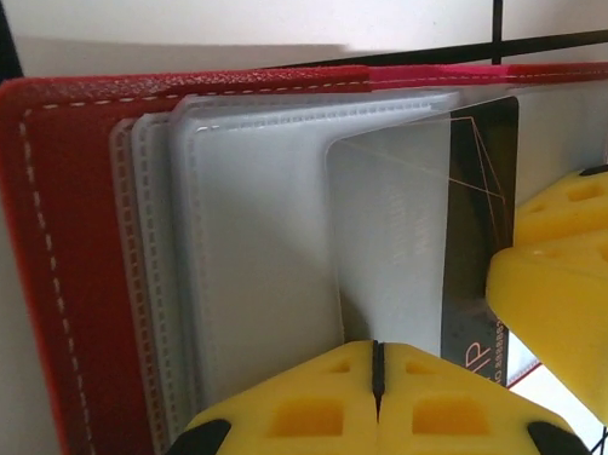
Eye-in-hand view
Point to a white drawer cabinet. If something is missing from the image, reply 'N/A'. N/A
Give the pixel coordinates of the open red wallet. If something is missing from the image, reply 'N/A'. (72,264)
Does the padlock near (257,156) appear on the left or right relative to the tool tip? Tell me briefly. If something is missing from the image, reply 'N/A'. N/A
